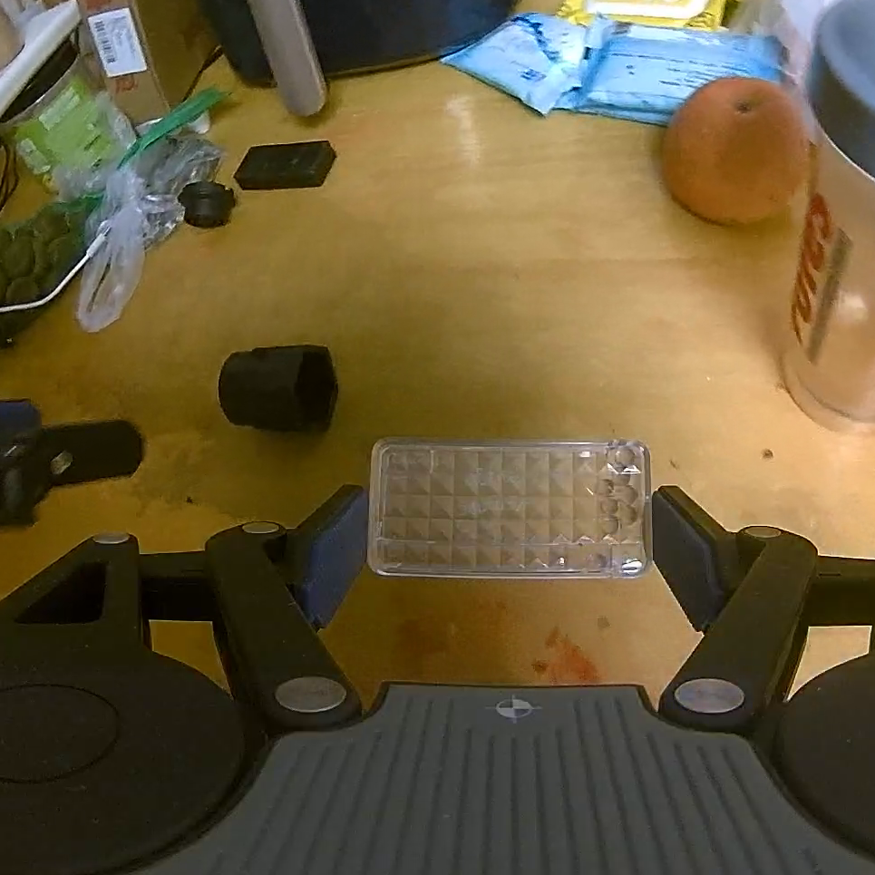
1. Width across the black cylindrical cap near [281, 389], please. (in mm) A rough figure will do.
40
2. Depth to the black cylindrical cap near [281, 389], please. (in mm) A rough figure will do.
297
